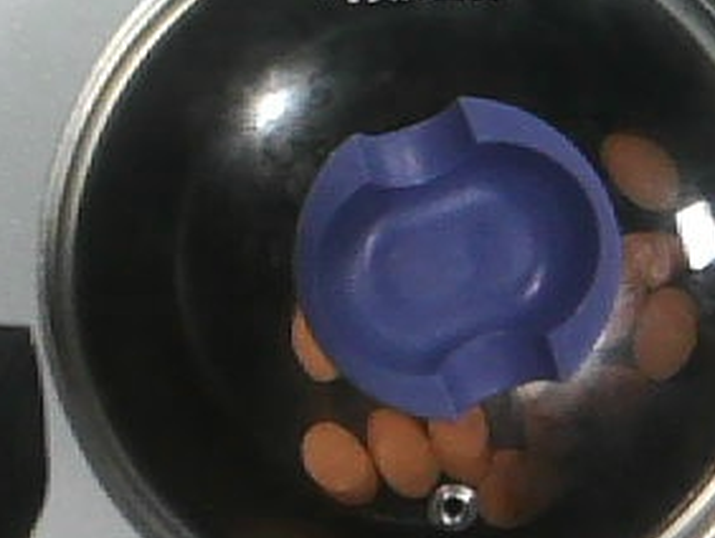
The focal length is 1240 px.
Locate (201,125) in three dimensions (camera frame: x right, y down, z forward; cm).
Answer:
(-3.6, -3.3, 28.4)

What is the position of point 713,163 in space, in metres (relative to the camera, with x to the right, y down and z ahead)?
(0.081, -0.024, 0.277)

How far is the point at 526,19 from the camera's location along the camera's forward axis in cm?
27.4

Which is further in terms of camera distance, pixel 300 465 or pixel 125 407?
pixel 300 465

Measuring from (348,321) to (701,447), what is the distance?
0.317 ft

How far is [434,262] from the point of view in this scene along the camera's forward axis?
0.767ft

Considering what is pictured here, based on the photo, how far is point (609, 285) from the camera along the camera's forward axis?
23.1 cm

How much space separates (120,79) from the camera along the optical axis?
0.917 ft

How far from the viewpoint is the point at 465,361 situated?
0.23 m

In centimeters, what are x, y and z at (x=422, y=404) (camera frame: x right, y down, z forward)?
(1.2, 2.5, 23.2)

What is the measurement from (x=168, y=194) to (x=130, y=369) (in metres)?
0.04

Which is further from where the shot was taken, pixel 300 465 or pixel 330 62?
pixel 300 465

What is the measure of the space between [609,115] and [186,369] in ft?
0.38

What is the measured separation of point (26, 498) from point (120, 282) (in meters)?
0.18

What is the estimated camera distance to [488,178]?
0.23m

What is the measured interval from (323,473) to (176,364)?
0.05 meters

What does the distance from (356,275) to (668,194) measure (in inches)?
3.46

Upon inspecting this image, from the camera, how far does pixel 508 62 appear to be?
274mm

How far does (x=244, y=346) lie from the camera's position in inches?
11.95

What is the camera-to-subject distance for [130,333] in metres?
0.29
